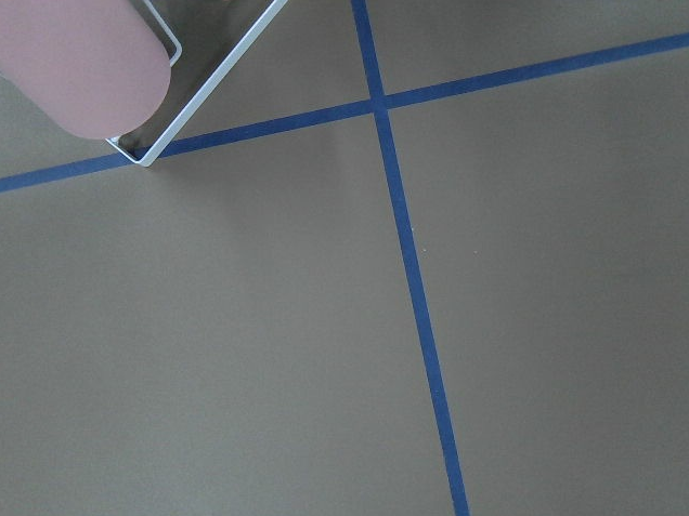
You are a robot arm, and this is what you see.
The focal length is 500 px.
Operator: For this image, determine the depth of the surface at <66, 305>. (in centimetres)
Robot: roughly 36 cm
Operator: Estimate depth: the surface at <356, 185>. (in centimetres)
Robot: roughly 36 cm
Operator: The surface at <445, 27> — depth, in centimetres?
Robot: roughly 35 cm
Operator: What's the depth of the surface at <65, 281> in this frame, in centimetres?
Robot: roughly 36 cm
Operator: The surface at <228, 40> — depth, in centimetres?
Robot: roughly 36 cm
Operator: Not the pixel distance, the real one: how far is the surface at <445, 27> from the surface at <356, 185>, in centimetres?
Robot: roughly 13 cm
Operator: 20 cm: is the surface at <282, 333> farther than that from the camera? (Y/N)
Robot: Y
